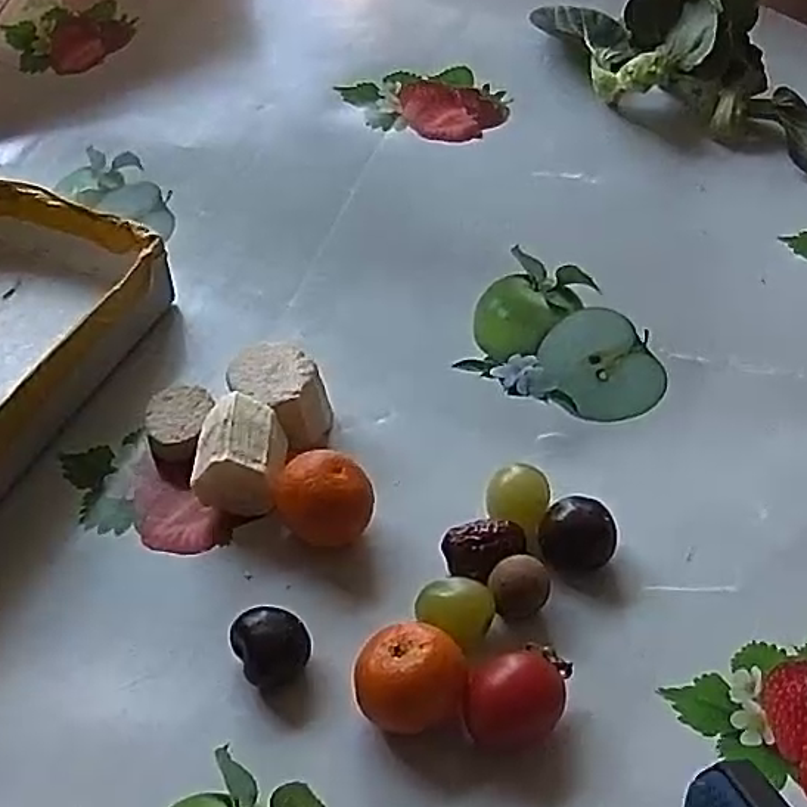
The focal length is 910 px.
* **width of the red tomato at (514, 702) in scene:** 0.031 m
